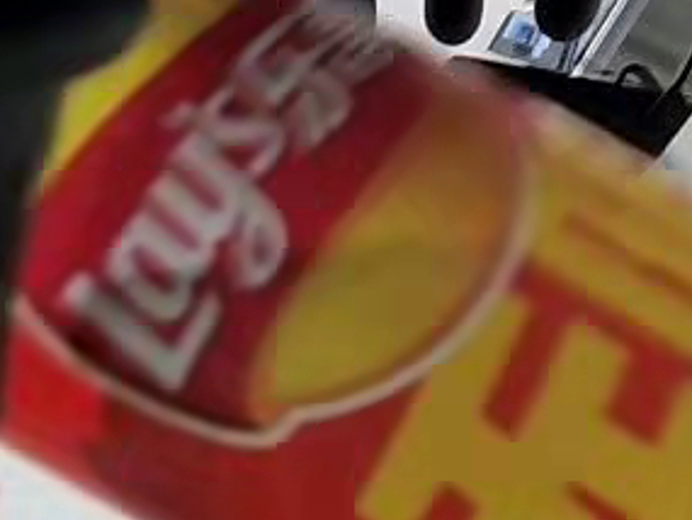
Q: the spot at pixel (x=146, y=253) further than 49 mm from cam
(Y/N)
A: Y
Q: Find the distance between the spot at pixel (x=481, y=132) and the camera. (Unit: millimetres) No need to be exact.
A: 89 mm
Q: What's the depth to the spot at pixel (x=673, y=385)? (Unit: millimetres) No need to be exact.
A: 79 mm
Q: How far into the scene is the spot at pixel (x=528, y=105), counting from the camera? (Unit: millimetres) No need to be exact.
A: 97 mm
